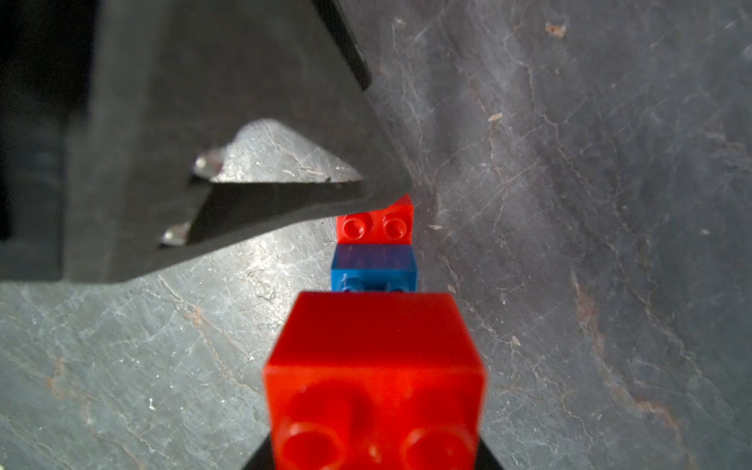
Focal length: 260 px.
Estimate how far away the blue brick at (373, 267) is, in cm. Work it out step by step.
Actual span ≈ 3.2 cm
Opposite edges: (331, 267), (416, 268)
Apparent span = √((416 - 331)² + (268 - 267)²) = 85 px
Distance from the camera = focal length · actual span / apparent span = 260 · 3.2 / 85 = 9.8 cm
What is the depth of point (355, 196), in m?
0.085
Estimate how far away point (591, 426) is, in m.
0.159
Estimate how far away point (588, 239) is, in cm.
13.3
